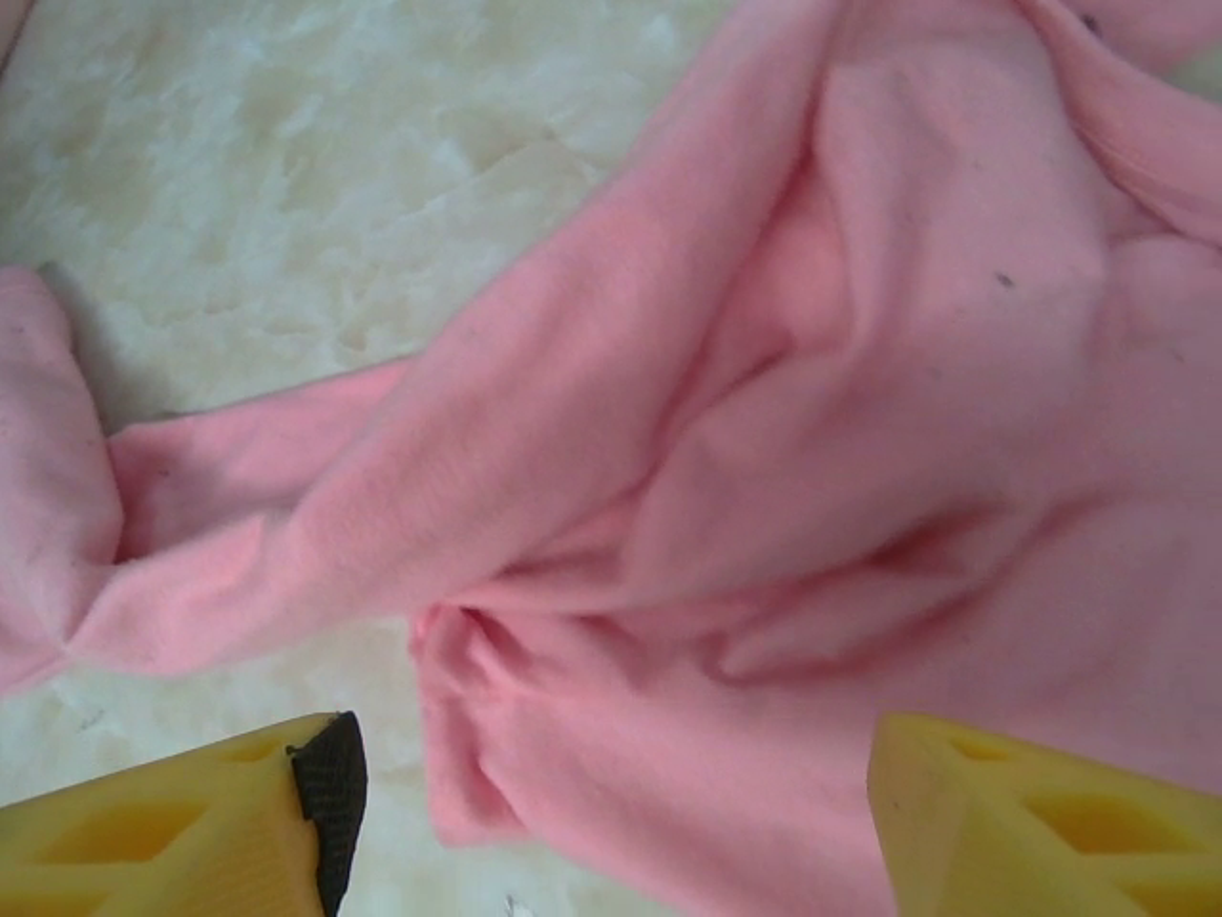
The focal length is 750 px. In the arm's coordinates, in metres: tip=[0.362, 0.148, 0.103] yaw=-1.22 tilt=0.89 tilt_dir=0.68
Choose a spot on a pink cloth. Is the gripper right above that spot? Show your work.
Pink cloth: at (833, 434)
Where the gripper would land: (759, 755)
Error right in the picture ≈ 0.026 m
Error up in the picture ≈ 0.068 m
Picture right, in the arm's axes = (cos(yaw), sin(yaw)) = (cos(-1.22), sin(-1.22)) = (0.344, -0.939)
Picture up, in the arm's axes = (-sin(yaw), cos(yaw)) = (0.939, 0.344)
Move = error right * picture right + error up * picture up = 0.026 * (0.344, -0.939) + 0.068 * (0.939, 0.344) = (0.073, -0.001) m
Goal = tip + move = (0.362, 0.148) + (0.073, -0.001) = (0.435, 0.147) m
Distance to move = sqrt(0.073^2 + (-0.001)^2) = 0.073 m
Lined up (within 0.02 m)? 0.073 >= 0.02, so no
